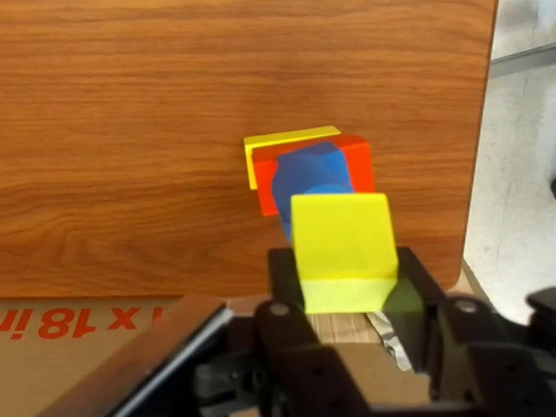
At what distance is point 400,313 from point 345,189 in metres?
0.103

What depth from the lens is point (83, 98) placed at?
34.6cm

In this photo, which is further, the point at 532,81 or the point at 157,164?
the point at 532,81

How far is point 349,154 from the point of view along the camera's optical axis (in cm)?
27.6

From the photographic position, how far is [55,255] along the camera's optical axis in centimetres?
37.4

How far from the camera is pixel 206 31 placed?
1.121 ft

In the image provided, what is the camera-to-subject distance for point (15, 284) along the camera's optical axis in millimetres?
378

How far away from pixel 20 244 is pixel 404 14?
0.297 metres

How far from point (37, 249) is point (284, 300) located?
29.6 cm

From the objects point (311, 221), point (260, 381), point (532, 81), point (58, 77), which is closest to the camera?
point (260, 381)

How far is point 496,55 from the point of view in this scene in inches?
44.48

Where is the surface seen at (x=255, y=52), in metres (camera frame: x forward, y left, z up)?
(0.348, 0.014, 0.099)

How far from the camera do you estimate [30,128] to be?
0.348 meters

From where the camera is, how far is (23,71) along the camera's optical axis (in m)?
0.338

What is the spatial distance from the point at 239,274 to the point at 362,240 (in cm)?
23.2

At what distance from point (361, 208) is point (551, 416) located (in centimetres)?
9.3

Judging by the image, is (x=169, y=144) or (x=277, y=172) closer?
(x=277, y=172)

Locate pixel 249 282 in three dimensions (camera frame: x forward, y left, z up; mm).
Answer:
(390, 20, -54)

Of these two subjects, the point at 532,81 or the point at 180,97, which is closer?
the point at 180,97

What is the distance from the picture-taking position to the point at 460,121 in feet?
1.219

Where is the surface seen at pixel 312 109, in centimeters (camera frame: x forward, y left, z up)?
(36.0, -2.3, 6.5)

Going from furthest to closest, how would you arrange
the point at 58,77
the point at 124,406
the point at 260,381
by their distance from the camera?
the point at 58,77 → the point at 260,381 → the point at 124,406

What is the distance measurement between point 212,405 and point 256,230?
0.863 ft
